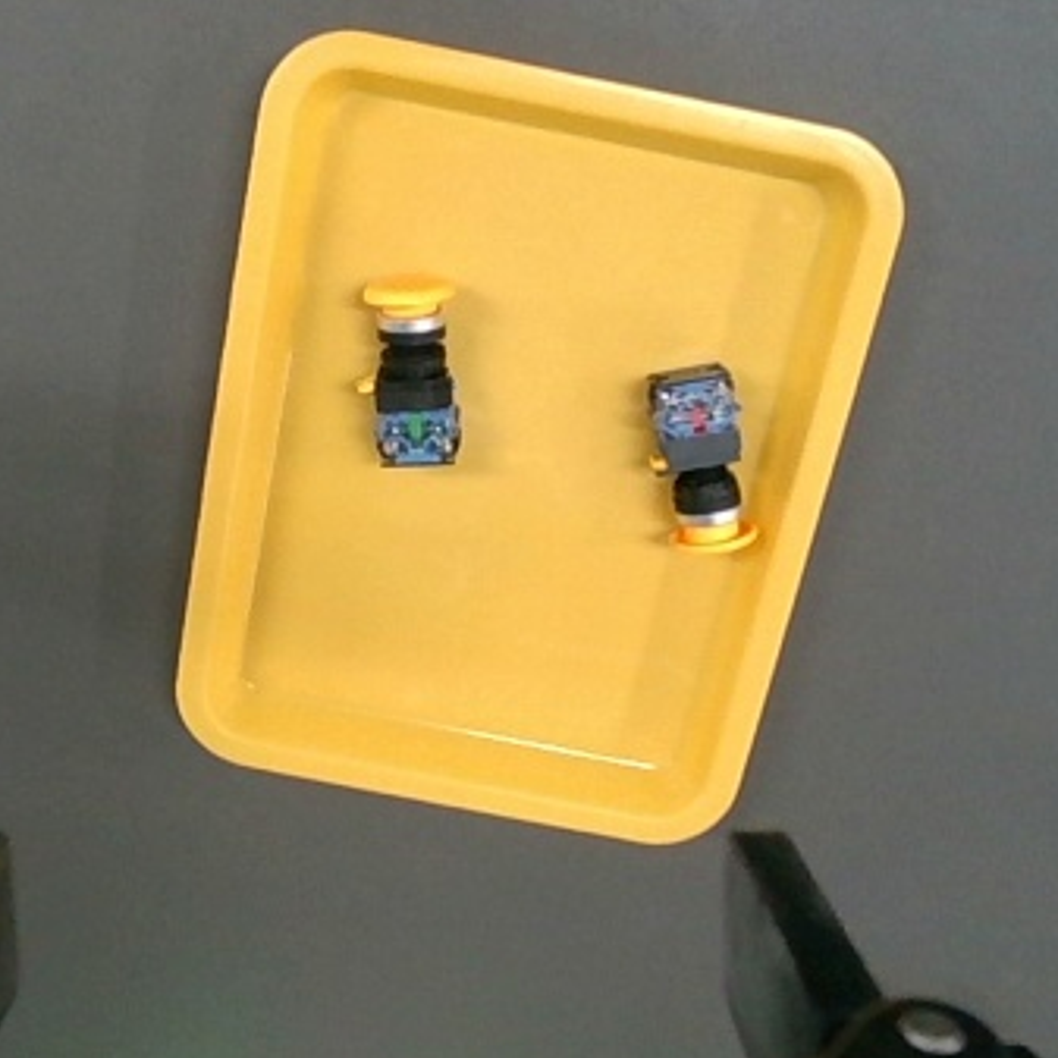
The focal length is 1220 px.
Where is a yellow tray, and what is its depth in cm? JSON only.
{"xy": [485, 632], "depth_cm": 57.6}
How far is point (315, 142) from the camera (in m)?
0.511
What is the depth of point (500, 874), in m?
0.610
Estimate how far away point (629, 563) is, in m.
0.563
